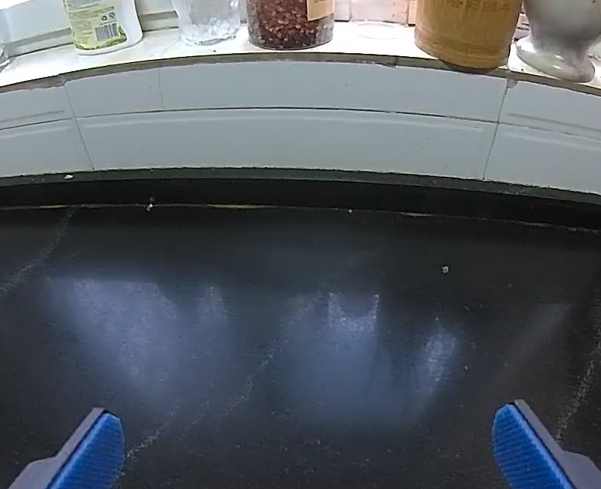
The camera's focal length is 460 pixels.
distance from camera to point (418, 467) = 11.9 in.
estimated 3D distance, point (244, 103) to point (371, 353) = 10.3 in.
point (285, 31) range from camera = 15.1 in.
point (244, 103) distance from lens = 17.0 in.
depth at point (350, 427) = 13.0 in.
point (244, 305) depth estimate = 16.3 in.
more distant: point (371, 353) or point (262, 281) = Point (262, 281).
